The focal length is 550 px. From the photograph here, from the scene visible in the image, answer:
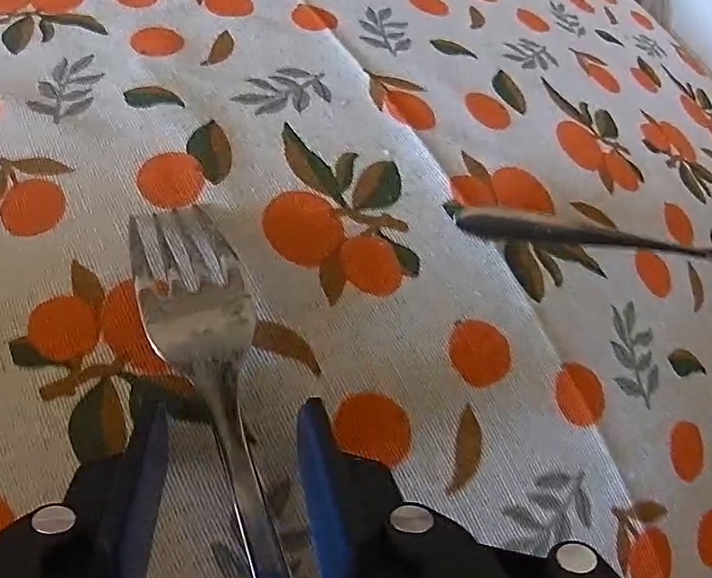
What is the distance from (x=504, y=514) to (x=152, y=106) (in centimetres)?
16.8

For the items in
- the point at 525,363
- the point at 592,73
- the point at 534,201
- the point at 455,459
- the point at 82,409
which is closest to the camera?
the point at 82,409

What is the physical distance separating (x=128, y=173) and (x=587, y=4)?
32.3 cm

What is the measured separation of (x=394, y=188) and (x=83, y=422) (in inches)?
4.67

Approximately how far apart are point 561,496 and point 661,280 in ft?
0.34

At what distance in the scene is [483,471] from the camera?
142 mm

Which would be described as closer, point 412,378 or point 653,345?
point 412,378

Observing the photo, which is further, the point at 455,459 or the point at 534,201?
the point at 534,201

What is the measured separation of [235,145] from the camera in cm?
17.1

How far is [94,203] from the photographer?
0.483 feet

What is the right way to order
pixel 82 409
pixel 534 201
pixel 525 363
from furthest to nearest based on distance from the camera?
pixel 534 201, pixel 525 363, pixel 82 409

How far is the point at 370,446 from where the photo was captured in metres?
0.14

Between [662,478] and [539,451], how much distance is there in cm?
5.4

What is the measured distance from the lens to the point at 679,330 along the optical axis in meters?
0.19

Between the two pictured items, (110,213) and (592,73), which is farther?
(592,73)

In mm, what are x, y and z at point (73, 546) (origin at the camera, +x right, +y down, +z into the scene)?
(-39, 39, 67)

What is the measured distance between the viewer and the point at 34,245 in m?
0.14

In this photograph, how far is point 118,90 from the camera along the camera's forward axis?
171mm

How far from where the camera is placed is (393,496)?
90 mm

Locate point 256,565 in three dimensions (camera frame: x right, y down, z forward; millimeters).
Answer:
(-20, 64, 115)

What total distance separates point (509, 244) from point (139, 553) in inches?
5.80

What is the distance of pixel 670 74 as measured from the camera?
0.992 feet

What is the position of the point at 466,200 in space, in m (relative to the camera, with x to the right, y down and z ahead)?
(0.039, -0.030, 0.186)
